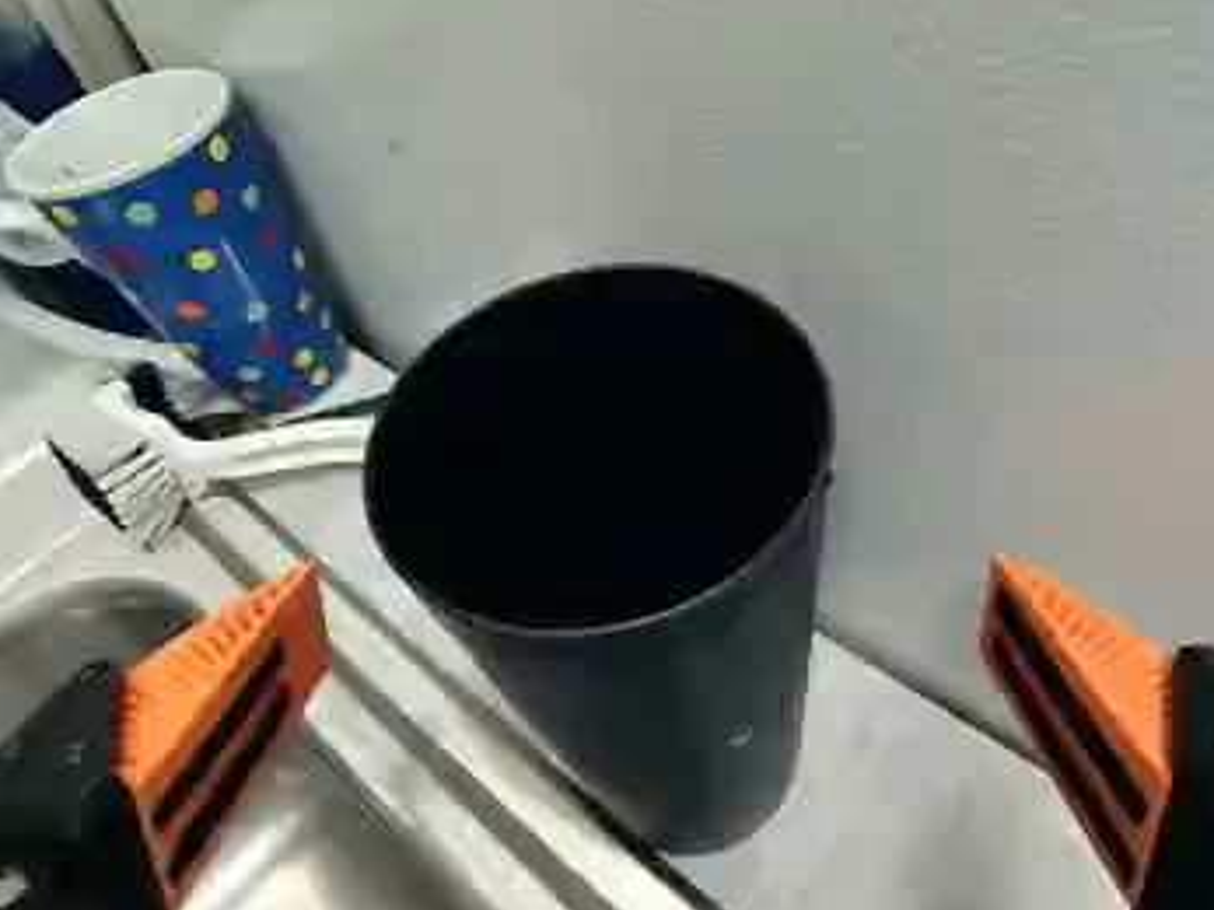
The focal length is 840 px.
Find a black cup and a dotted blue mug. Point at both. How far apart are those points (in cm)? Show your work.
Black cup: at (600, 460), depth ≈ 21.5 cm
Dotted blue mug: at (148, 183), depth ≈ 31.1 cm
Offset across the image ≈ 19.8 cm
Depth offset = 31.1 - 21.5 = 9.6 cm
Total distance = sqrt(offset across the image^2 + depth offset^2) = sqrt(19.8^2 + 9.6^2) = 22.0 cm
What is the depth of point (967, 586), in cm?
22.8
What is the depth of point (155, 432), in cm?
35.6
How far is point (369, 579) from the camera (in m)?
0.342
